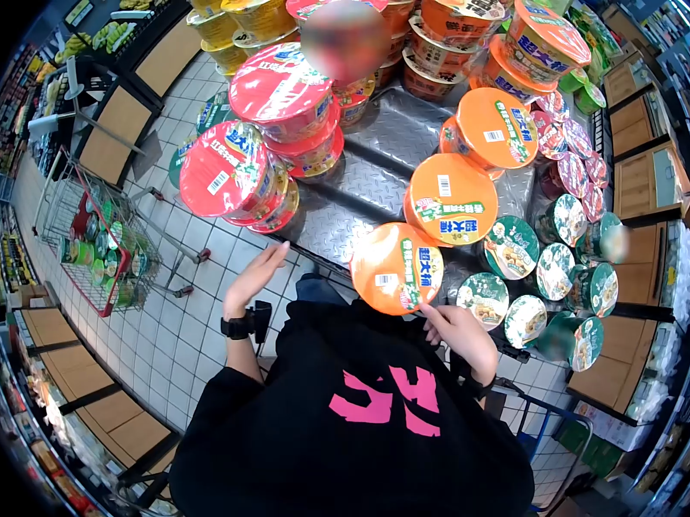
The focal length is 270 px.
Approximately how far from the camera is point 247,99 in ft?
0.948

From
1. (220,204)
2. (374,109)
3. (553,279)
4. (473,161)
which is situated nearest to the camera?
(220,204)

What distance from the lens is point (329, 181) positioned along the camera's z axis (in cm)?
61.0

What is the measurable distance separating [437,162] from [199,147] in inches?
14.56

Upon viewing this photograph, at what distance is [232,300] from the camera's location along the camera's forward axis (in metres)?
0.375

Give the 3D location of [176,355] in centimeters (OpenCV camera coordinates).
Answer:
(-121.7, 68.8, 153.2)

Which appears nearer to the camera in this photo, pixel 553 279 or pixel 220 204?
pixel 220 204

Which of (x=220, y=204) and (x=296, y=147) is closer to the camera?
(x=220, y=204)

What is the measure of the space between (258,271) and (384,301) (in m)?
0.206

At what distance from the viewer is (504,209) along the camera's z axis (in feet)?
1.780

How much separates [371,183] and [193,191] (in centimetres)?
39.3

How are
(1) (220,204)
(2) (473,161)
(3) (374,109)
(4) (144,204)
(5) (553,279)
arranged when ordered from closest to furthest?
(1) (220,204) → (2) (473,161) → (5) (553,279) → (3) (374,109) → (4) (144,204)

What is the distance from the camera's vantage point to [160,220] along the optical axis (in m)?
1.557

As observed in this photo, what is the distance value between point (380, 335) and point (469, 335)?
12.9 cm

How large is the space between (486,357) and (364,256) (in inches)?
9.62

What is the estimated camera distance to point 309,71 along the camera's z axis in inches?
11.23

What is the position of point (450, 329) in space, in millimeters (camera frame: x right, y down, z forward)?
(147, 101, 345)

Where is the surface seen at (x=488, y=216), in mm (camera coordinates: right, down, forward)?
(226, -67, 372)

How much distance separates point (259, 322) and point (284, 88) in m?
0.354

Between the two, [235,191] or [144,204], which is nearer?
[235,191]

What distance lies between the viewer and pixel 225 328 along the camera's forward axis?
14.41 inches

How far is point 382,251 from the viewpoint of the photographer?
16.69 inches

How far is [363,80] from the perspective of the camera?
1.376ft
